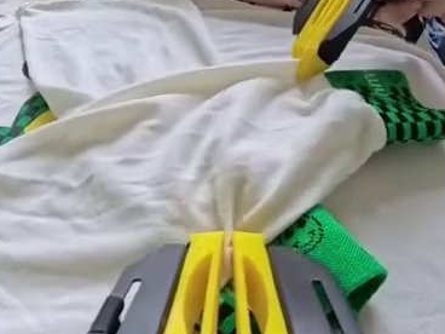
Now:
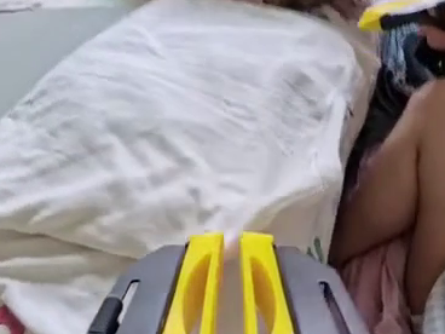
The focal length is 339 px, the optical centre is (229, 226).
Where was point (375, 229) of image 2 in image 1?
out of view
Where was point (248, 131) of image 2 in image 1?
out of view
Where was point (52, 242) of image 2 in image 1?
out of view
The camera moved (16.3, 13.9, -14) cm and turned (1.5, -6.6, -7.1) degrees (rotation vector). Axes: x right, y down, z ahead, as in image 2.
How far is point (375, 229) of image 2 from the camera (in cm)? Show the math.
Match in image 1: out of view, so can't triangulate
Estimated depth ~ 58.4 cm
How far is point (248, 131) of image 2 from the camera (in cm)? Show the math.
Match in image 1: out of view, so can't triangulate
Estimated depth ~ 33.6 cm
